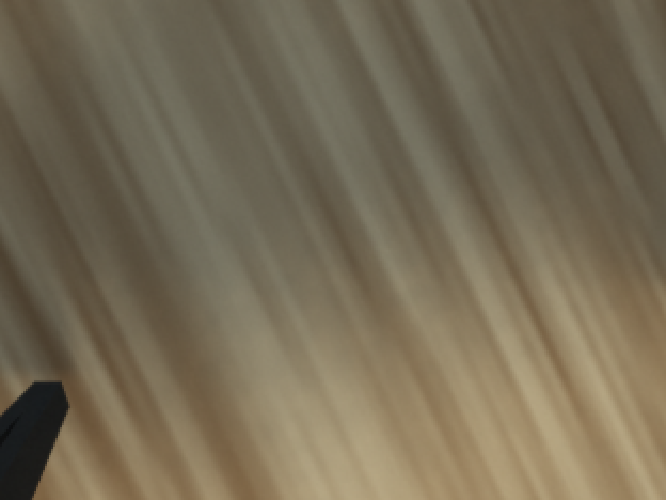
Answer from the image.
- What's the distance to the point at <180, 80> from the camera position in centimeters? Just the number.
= 13.1
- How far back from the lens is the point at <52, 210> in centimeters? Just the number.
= 12.8
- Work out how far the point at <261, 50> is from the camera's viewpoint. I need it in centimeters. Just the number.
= 13.2
